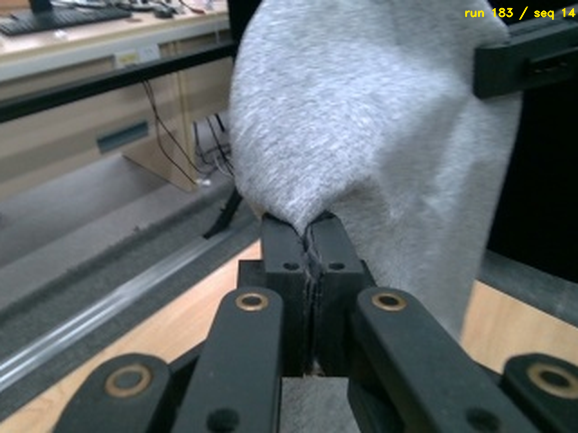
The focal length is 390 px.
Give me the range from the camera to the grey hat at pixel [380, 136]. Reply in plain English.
0.15 metres, roughly.

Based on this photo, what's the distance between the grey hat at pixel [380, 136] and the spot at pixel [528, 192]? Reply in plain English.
It comes to 1.33 metres.

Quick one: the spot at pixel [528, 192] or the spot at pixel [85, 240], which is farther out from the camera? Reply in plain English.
The spot at pixel [85, 240] is deeper.

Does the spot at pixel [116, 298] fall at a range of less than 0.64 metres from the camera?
No.

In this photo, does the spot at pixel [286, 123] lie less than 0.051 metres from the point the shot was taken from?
No.

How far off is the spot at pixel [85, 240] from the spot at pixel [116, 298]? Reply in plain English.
Close to 0.36 metres.

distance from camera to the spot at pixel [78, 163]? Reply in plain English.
That's 1.31 metres.

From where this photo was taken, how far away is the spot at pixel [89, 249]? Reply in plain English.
1.44 metres.

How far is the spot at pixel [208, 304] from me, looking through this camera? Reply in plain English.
Maybe 0.53 metres.

